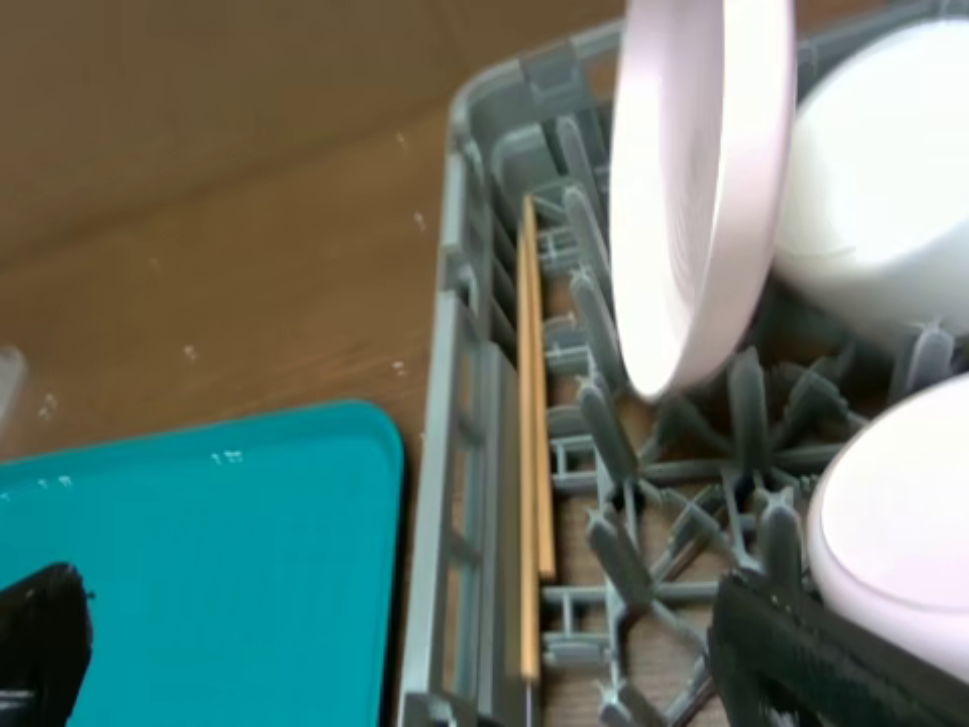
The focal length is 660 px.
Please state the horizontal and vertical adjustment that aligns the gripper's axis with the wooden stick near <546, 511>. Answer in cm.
Right: 6.5 centimetres and down: 11.2 centimetres.
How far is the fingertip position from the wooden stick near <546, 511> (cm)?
21.2 centimetres.
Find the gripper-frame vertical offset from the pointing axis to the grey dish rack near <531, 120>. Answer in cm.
Up: 4.0 centimetres.
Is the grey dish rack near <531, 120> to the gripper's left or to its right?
Right.
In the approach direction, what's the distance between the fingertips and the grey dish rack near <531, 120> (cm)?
34.3 centimetres.
